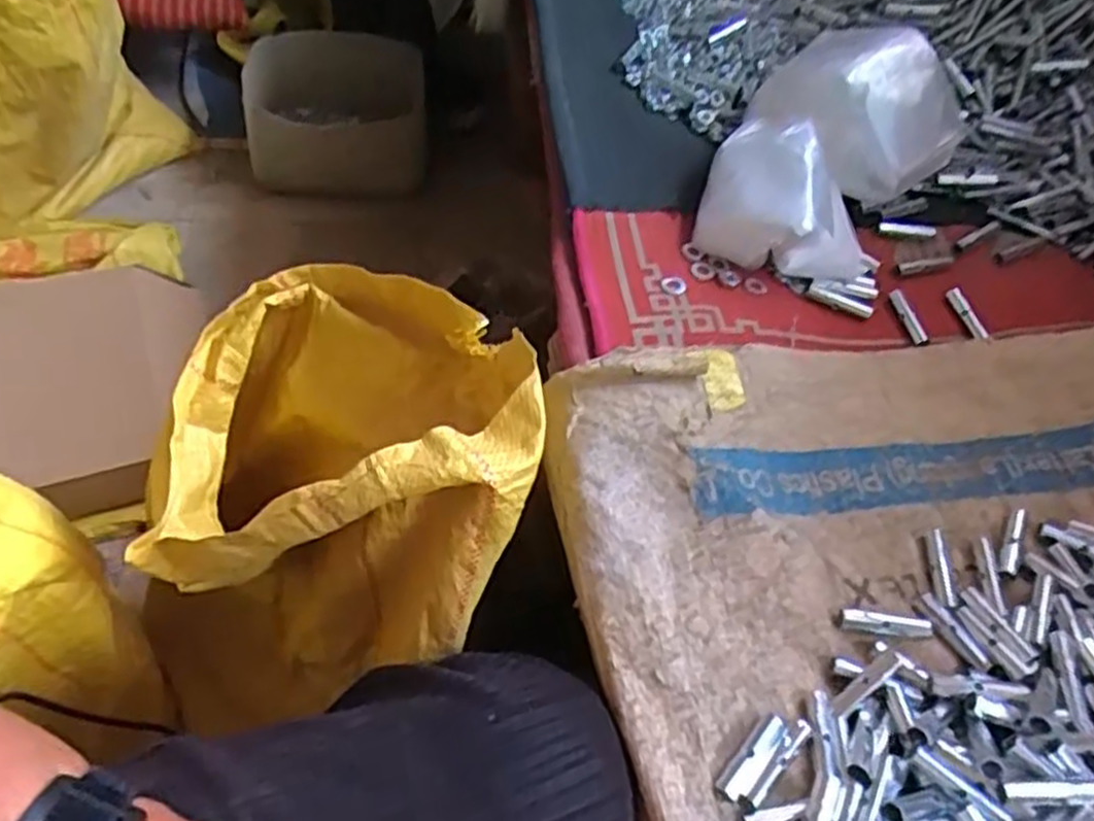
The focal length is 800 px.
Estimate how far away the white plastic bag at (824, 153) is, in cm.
56.4
